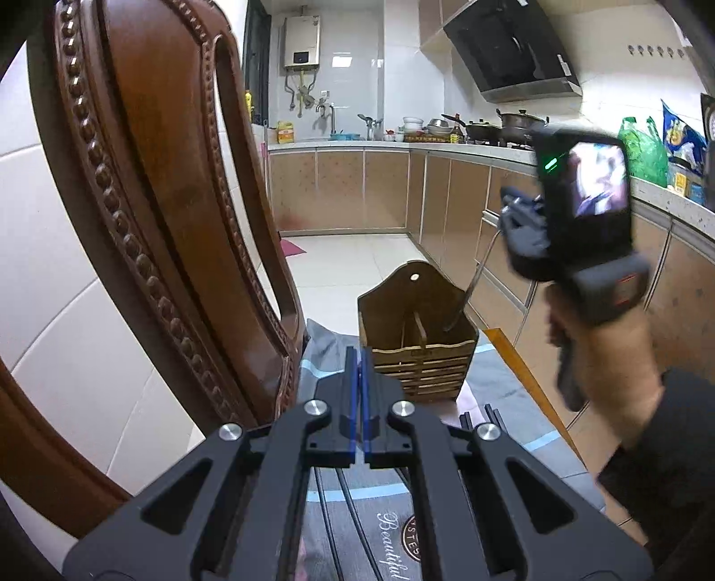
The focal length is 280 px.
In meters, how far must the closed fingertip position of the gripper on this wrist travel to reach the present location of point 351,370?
0.022

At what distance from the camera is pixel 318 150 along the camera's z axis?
1965 millimetres

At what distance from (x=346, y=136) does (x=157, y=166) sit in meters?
2.210

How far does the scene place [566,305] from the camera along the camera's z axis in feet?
0.435

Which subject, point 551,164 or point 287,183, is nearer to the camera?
point 551,164

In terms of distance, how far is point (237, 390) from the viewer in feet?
0.631

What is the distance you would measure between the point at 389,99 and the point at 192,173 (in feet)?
7.736

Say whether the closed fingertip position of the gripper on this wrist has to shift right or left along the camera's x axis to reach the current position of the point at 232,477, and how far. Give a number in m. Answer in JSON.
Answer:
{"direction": "left", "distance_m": 0.032}

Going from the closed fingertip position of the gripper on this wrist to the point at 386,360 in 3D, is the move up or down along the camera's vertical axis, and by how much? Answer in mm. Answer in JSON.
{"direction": "down", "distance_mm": 54}

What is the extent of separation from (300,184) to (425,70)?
153.2 cm

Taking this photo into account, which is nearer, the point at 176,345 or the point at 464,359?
the point at 176,345

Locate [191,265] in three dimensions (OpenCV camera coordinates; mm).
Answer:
(-116, -13, 166)

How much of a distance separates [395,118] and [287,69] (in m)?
1.171

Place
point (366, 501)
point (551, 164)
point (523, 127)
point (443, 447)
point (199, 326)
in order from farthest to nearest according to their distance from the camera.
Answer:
point (523, 127) > point (366, 501) > point (199, 326) > point (551, 164) > point (443, 447)

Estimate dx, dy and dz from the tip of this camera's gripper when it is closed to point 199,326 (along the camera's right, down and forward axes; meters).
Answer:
(-0.109, -0.006, 0.034)

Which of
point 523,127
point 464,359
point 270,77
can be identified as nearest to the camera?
point 464,359

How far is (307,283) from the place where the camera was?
1588mm

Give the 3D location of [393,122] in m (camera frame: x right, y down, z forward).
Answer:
(0.304, -1.385, 2.063)

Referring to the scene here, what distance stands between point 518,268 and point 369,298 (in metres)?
0.203

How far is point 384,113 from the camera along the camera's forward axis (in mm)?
2027

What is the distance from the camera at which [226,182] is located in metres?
0.236

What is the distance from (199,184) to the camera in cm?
18.8

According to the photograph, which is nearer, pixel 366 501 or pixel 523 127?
pixel 366 501

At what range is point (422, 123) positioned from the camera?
195.2 centimetres

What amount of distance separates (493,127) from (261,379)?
1.736 m

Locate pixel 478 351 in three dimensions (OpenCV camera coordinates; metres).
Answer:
(0.212, 0.120, 0.442)

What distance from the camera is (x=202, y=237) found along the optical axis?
0.189m
